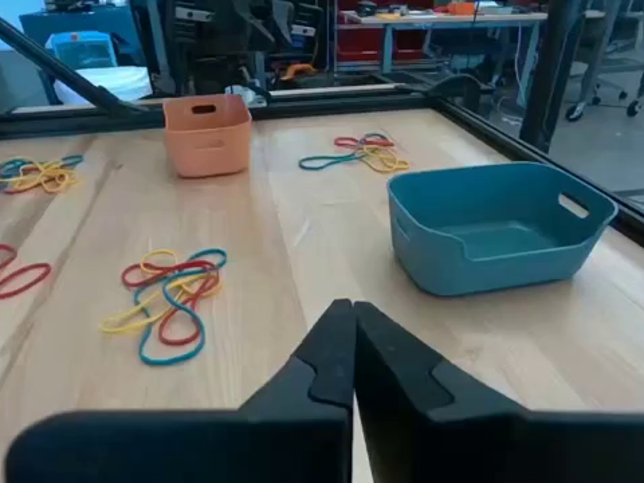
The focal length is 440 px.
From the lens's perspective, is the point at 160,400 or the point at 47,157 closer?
the point at 160,400

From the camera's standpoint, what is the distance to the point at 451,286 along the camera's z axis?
0.308 m

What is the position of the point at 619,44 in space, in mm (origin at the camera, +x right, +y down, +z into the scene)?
(2483, -1642, 3662)

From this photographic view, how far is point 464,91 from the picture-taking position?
74.9 cm

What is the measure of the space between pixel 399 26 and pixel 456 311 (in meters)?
3.549

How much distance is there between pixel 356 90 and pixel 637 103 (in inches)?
161.40

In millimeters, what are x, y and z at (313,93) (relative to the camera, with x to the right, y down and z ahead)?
(-16, -261, 768)

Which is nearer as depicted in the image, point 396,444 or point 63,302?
point 396,444

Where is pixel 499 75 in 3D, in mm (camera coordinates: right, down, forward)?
(1596, -1488, 3931)

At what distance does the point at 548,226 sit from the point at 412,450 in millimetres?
367

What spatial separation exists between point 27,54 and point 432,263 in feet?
2.030

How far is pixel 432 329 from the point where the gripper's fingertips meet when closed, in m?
0.201

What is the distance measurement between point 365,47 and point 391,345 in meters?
4.612

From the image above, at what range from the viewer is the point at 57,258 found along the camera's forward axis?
1.209 feet

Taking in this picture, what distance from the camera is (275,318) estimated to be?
30.4 centimetres

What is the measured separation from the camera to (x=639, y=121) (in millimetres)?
3603

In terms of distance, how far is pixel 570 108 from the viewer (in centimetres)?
368.1

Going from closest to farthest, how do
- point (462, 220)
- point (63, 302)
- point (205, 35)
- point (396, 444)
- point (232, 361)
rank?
point (396, 444) → point (232, 361) → point (63, 302) → point (462, 220) → point (205, 35)

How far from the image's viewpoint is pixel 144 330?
0.294m

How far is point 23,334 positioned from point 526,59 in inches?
172.04

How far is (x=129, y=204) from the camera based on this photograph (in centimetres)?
45.2

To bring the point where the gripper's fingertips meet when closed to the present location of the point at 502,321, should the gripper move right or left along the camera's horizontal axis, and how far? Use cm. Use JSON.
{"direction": "right", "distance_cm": 11.6}

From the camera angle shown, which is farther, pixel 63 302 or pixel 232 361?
pixel 63 302

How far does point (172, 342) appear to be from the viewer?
0.285m

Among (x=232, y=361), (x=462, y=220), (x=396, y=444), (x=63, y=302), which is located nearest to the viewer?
(x=396, y=444)

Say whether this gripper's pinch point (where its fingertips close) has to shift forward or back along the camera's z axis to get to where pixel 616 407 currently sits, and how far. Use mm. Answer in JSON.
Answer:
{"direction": "forward", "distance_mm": 133}

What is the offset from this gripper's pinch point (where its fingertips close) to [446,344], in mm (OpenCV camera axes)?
(72, 47, 175)
